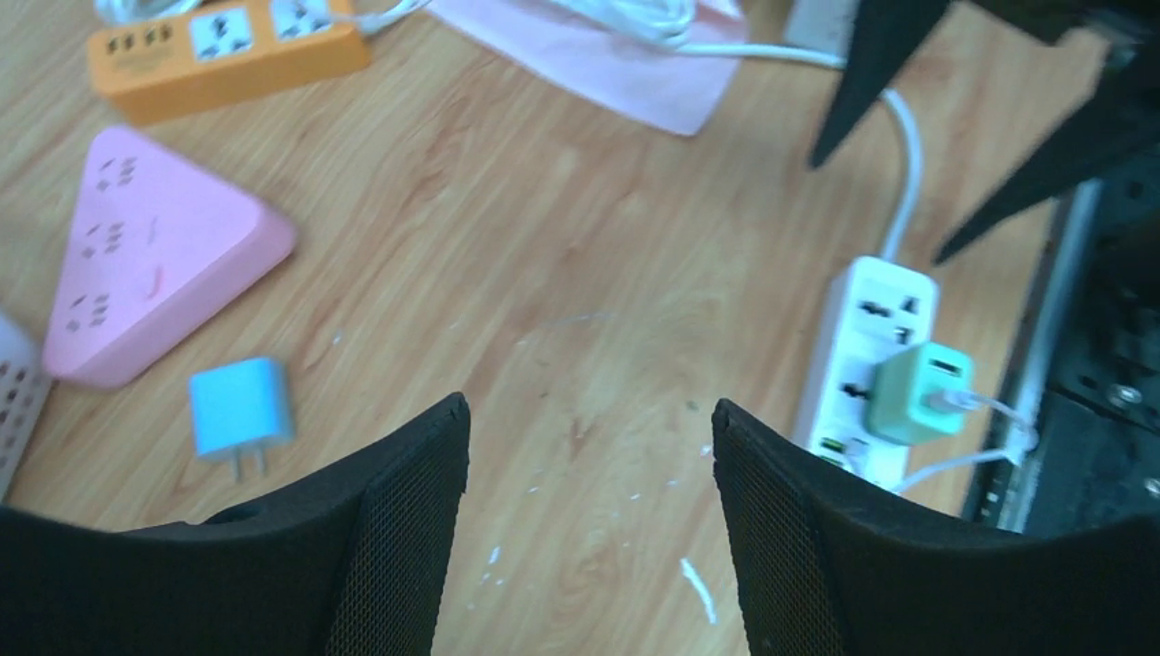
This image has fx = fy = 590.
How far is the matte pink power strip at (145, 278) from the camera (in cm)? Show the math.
True size: about 12.6 cm
Edge pixels: (87, 385), (205, 172)
Apparent size = sqrt((205 - 87)^2 + (385 - 172)^2) = 244 px
Depth = focal length * true size / apparent size = 590 * 12.6 / 244 = 30.5 cm
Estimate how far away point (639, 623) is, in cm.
29.6
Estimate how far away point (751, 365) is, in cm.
34.1
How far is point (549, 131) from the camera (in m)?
0.387
